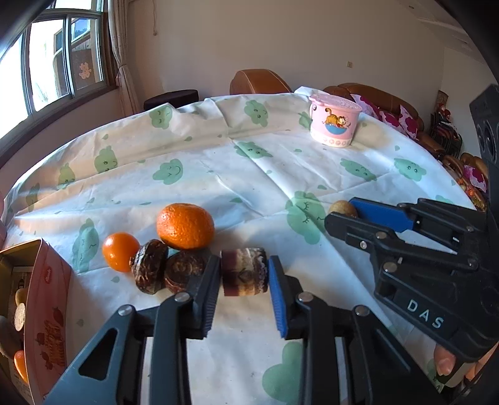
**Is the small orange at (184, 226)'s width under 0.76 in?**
no

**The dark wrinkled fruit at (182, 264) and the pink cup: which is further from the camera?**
the pink cup

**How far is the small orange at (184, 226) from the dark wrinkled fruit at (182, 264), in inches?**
1.1 in

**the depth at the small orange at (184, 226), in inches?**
5.2 in

